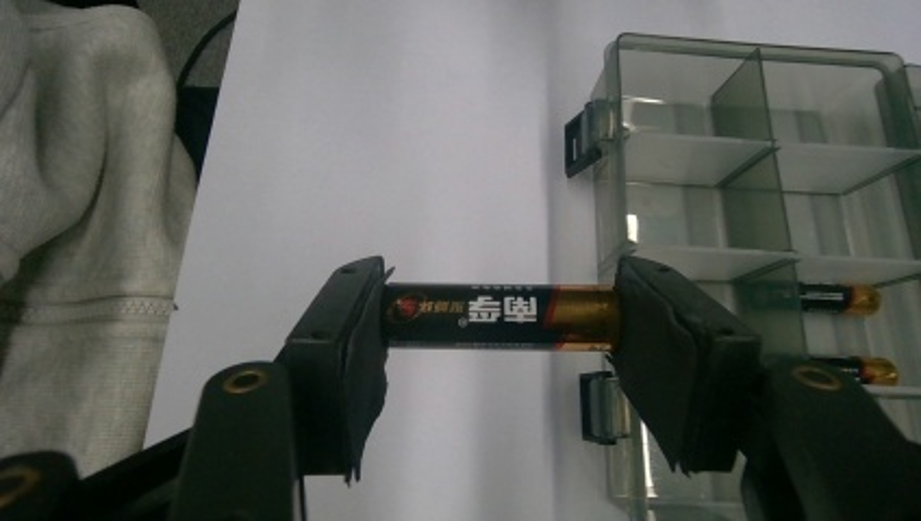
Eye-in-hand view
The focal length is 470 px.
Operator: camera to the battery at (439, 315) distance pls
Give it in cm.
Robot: 8.3
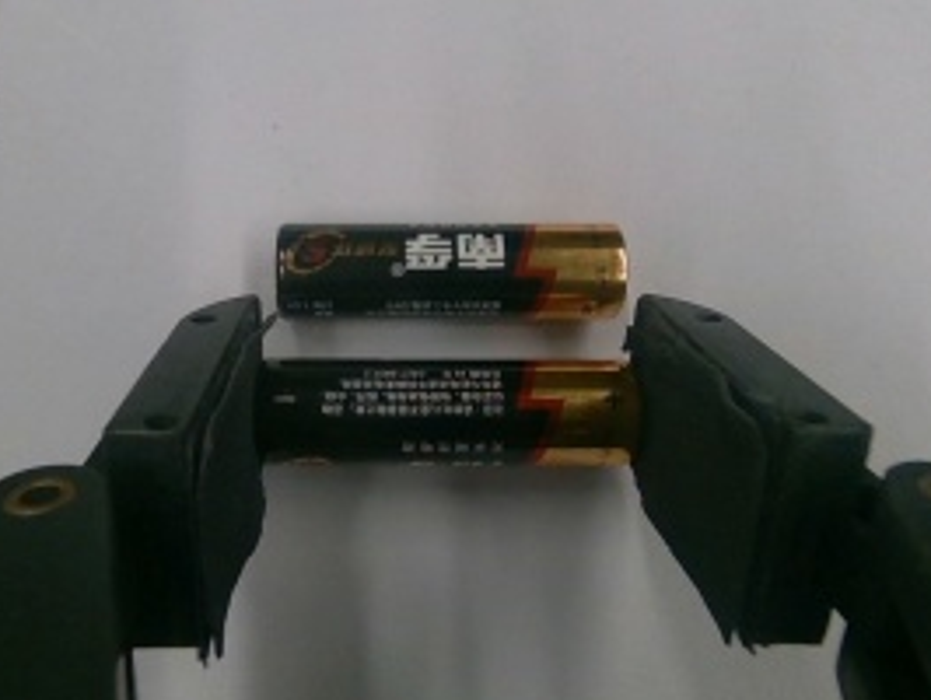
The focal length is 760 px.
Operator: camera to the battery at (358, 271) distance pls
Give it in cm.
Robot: 10.4
